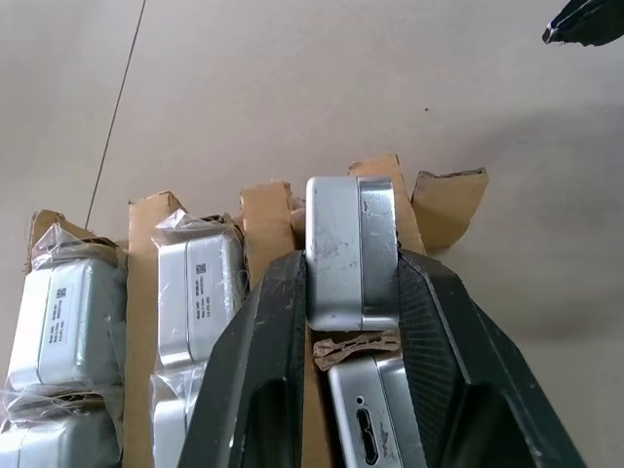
Q1. is the spot at x=55, y=360 behind the spot at x=521, y=112 depth-wise
(Y/N)
A1. N

Q2. What's the distance from my viewpoint to the spot at x=241, y=284? I need it in cm. Leave out the unit.
A2. 12.7

Q3. Depth order question: does the spot at x=360, y=420 come after the spot at x=431, y=406 going away from the camera? (Y/N)
A3. Y

